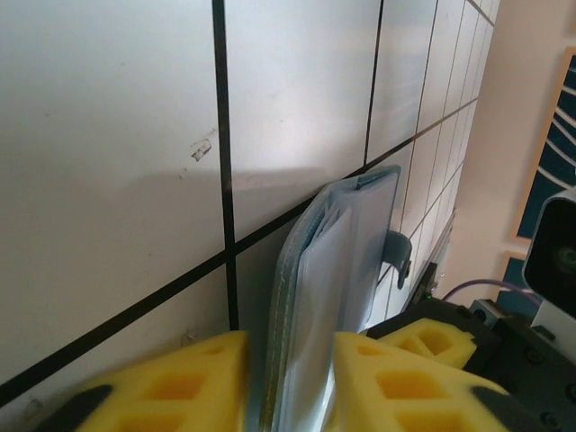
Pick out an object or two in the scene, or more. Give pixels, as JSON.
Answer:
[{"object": "card holder", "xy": [346, 261]}]

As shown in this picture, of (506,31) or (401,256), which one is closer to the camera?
(401,256)

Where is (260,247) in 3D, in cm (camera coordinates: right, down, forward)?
(-0.8, 0.9, 11.0)

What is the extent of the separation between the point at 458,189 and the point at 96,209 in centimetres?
70.1

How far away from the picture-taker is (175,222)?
0.256 ft

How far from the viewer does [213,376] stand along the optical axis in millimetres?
67

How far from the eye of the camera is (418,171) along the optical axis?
289 millimetres

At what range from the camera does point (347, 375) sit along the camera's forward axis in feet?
0.241

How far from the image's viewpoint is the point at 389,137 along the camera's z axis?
0.198 metres

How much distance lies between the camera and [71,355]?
0.209 ft

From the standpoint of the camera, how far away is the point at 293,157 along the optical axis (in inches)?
4.52

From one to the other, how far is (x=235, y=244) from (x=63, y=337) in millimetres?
47

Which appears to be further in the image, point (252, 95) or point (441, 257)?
point (441, 257)

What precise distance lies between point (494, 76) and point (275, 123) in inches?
24.32

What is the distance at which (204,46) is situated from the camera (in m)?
0.073

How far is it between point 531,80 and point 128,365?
27.03 inches

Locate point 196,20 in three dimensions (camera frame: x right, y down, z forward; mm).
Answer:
(-18, -39, 70)

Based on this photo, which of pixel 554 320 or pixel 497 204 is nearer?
pixel 554 320
